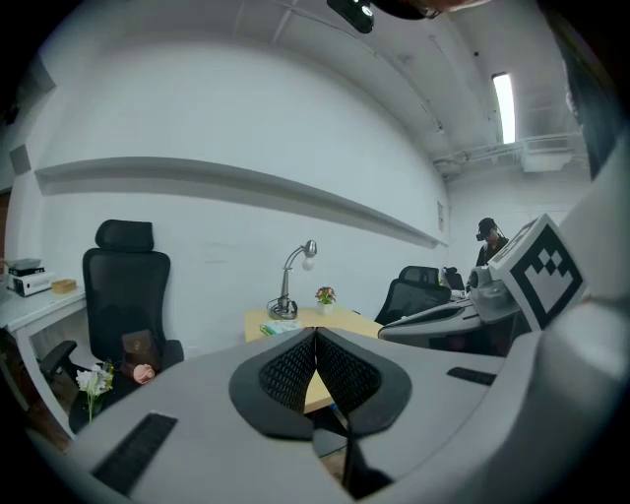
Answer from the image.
Distance (the point at [430, 190], the pouch @ [280, 328]) (millimetres): 3071
range to the point at [331, 132] (millimetres): 1016
the point at [277, 193] compared to the pouch @ [280, 328], nearer: pouch @ [280, 328]
the point at [232, 135] distance from the point at [331, 132] (millimetres): 769
real distance the point at [363, 151] to the point at [252, 251] (millimetres): 1325
nearer to lens (the point at [232, 135] / the point at [363, 151]): point at [232, 135]
